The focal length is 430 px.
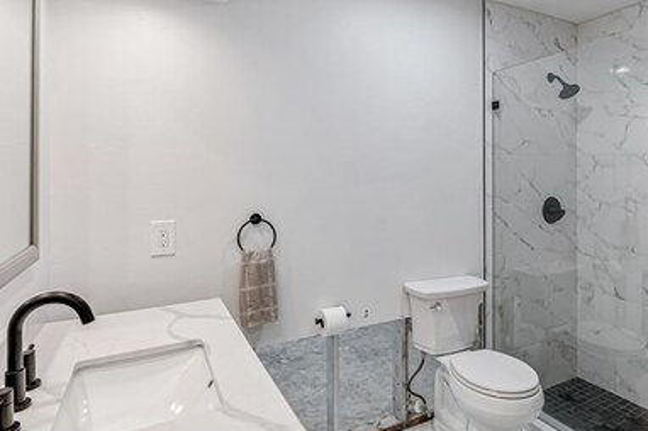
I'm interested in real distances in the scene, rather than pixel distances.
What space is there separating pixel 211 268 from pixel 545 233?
6.26ft

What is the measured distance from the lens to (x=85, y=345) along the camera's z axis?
1480mm

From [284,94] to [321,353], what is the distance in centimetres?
127

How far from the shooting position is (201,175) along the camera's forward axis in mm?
1914

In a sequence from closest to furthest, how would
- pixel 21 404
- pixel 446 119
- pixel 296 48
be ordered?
pixel 21 404 → pixel 296 48 → pixel 446 119

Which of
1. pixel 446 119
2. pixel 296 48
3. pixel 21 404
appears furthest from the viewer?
pixel 446 119

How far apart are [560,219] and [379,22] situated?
1.61m

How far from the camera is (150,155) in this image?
1839 mm

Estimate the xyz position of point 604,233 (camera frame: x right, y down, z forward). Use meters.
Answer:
(1.63, 0.10, 2.34)

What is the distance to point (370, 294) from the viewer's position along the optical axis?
227 centimetres

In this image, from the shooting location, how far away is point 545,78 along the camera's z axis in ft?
7.84

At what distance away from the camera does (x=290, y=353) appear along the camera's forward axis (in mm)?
2159

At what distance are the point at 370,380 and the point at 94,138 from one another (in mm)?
1729

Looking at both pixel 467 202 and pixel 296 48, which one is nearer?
pixel 296 48

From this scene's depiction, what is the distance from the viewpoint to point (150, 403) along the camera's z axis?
4.49ft

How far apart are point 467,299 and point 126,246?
1.66m

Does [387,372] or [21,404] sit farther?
[387,372]

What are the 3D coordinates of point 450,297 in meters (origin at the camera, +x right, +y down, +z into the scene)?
(0.68, 0.42, 2.28)

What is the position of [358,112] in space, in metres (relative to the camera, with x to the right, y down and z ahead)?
(0.19, -0.53, 2.16)

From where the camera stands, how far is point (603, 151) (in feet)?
7.77

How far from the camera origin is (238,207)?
1985 mm

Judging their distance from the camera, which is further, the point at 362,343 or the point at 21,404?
the point at 362,343

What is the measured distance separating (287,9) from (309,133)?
23.0 inches
